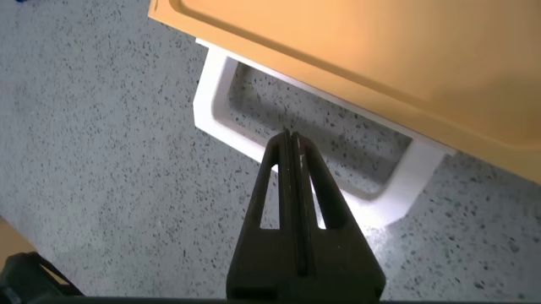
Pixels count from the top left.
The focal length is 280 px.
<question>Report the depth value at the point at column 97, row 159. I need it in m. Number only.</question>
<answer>0.298</answer>
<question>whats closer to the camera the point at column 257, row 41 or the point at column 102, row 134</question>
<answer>point at column 257, row 41</answer>
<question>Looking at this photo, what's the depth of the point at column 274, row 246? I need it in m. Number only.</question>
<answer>0.076</answer>
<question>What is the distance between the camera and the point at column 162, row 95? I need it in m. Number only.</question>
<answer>0.248</answer>
